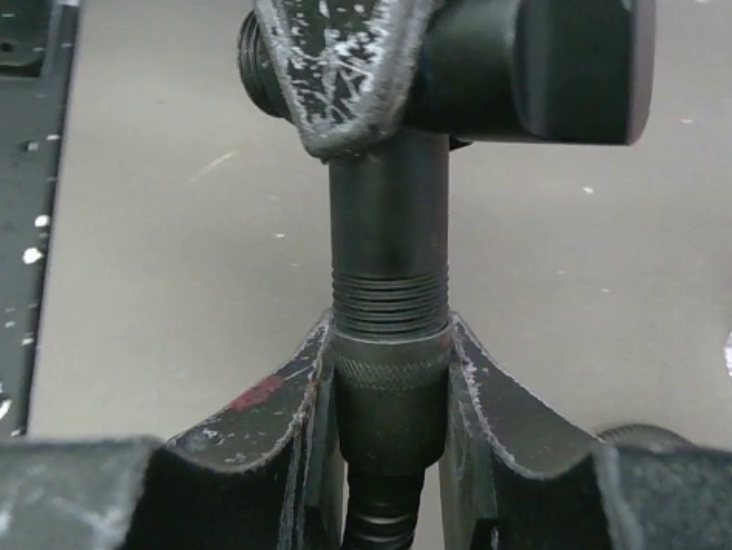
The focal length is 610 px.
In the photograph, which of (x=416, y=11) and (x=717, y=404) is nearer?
(x=416, y=11)

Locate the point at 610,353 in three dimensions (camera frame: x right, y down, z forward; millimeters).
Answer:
(131, 42, 317)

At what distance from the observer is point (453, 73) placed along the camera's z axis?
3.03 inches

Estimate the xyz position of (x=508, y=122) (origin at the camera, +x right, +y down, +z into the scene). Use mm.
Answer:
(19, -20, 78)

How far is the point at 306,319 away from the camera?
293 mm

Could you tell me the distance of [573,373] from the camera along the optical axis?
308 millimetres

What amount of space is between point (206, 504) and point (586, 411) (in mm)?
289

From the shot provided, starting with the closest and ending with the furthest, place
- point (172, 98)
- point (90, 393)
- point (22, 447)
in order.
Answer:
point (22, 447) → point (90, 393) → point (172, 98)

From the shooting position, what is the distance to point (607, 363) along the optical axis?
0.314 metres

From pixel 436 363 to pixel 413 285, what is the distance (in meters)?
0.016

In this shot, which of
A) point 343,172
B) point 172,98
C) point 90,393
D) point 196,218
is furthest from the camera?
point 172,98

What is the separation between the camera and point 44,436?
0.839 ft

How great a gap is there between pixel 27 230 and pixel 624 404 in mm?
300

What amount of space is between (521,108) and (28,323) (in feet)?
0.838

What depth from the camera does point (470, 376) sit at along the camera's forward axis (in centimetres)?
10.4

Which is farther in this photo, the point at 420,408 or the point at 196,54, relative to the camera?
the point at 196,54

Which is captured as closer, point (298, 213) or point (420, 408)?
point (420, 408)

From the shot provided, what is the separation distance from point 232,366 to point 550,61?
0.233 m

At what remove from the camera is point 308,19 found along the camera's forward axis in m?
0.079

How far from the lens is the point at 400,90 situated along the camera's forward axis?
79 mm

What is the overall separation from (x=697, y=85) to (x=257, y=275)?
0.336 m

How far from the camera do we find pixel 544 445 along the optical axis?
74mm

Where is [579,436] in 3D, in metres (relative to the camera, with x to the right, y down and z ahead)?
(0.028, 0.021, 0.079)
